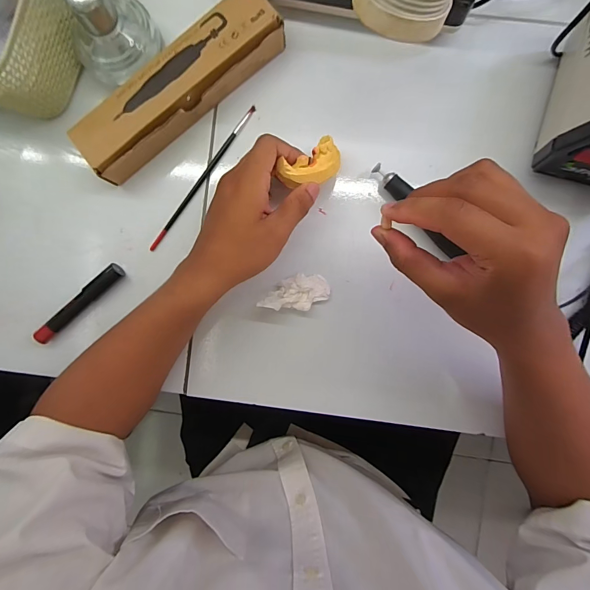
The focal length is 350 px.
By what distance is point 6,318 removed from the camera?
36.4 cm

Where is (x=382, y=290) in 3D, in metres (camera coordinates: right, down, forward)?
(0.087, -0.005, 0.348)

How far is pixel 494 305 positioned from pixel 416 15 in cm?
18.3

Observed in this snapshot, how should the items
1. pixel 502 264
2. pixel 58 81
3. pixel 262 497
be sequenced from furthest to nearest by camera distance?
pixel 262 497
pixel 58 81
pixel 502 264

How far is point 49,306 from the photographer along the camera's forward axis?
14.09 inches

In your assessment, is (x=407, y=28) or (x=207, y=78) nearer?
(x=407, y=28)

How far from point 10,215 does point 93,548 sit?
1.049 ft

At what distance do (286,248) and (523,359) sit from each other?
217 mm

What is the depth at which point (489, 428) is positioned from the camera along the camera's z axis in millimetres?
345

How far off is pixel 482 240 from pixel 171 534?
342 mm

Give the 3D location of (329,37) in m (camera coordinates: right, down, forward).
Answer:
(0.033, -0.244, 0.331)

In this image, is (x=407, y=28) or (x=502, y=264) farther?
(x=407, y=28)

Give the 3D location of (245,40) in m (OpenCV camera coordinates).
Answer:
(-0.043, -0.223, 0.306)

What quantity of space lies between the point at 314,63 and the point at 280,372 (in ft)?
1.014

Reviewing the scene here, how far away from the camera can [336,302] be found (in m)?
0.352

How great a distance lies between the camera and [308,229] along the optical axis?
13.69 inches

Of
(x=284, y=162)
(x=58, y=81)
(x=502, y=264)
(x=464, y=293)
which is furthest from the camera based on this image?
(x=58, y=81)

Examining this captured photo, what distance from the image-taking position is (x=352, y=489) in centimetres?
36.9

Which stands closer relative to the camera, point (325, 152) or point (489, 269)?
point (489, 269)

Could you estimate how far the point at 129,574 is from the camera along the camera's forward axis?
0.255 meters

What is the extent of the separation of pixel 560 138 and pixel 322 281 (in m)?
0.227

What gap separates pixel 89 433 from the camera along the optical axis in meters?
0.300

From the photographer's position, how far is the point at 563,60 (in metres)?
0.314
